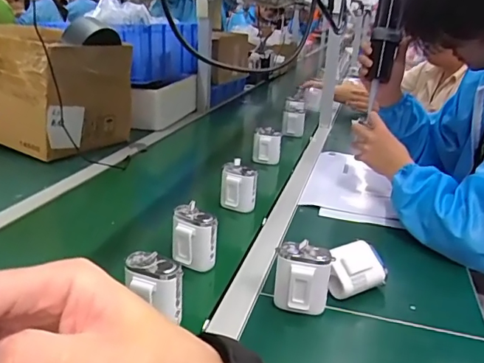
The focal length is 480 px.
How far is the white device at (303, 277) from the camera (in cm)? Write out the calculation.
Opposite edges: (304, 239), (304, 314)
Real size ~ 9.6 cm
Size in pixels = 314 - 239 = 75 px
Depth = focal length * real size / size in pixels = 480 * 9.6 / 75 = 61.4 cm
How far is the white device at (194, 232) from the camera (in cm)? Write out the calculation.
Opposite edges: (194, 200), (191, 269)
Real size ~ 10.3 cm
Size in pixels = sqrt((194 - 191)**2 + (269 - 200)**2) = 69 px
Depth = focal length * real size / size in pixels = 480 * 10.3 / 69 = 71.7 cm
